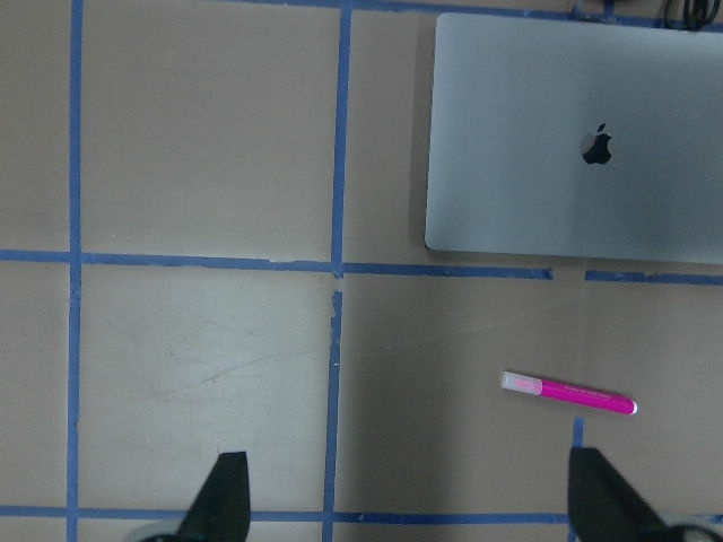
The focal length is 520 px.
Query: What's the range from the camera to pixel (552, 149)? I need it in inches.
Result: Approx. 19 in.
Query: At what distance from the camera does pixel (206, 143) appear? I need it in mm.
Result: Approx. 483 mm.
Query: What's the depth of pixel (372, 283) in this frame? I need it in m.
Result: Approx. 0.50 m.
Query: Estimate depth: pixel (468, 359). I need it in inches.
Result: Approx. 20 in.
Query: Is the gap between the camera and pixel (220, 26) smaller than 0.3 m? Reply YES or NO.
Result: NO.
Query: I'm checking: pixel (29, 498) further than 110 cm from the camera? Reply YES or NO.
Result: NO.
